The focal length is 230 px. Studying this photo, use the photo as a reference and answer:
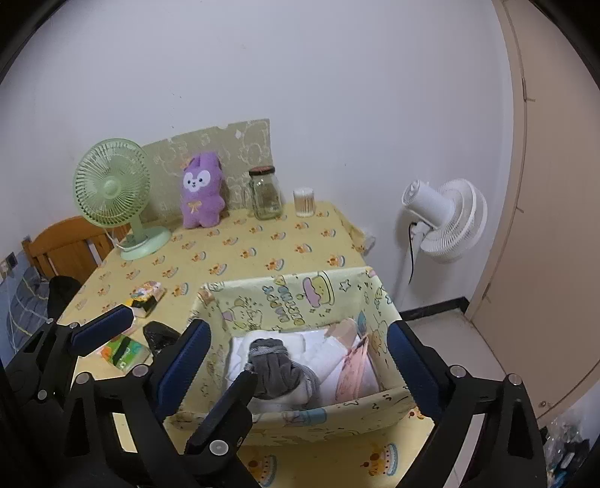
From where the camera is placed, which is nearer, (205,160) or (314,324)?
(314,324)

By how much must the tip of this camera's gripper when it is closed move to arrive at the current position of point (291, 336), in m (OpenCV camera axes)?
(-0.009, 0.054, 0.128)

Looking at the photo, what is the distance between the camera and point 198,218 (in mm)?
603

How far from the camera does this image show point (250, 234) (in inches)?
21.96

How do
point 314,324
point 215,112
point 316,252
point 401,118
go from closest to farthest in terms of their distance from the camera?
point 314,324
point 316,252
point 215,112
point 401,118

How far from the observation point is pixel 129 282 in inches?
16.53

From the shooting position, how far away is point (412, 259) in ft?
2.30

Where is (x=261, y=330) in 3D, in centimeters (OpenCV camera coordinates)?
(-4.3, 8.6, 26.5)

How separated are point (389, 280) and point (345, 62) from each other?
2.824 ft

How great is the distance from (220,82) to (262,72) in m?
0.13

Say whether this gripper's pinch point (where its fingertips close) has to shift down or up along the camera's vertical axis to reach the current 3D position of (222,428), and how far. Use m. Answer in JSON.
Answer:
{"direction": "down", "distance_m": 0.031}

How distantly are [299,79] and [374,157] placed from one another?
34.2cm

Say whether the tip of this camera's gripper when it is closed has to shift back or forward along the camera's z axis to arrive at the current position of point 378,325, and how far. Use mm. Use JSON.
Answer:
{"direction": "forward", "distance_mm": 84}

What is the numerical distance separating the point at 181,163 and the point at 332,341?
0.68 meters

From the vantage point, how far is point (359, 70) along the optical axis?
20.08 inches

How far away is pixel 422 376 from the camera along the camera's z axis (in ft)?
0.23

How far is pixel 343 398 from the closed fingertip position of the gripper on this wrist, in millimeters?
123

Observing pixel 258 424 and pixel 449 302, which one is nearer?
pixel 258 424

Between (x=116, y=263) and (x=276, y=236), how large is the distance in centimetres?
46.0

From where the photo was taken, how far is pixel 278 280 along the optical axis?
24.5cm

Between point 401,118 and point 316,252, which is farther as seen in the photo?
point 401,118

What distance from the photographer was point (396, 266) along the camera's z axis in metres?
0.92

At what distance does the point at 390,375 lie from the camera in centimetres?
18.3

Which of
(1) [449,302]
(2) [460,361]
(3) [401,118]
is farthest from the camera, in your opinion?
(1) [449,302]

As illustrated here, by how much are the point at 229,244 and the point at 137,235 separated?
29.9 cm

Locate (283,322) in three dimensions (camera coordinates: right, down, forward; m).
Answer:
(-0.017, 0.076, 0.269)

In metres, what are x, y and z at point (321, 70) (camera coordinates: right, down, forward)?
(0.067, -0.550, 0.509)
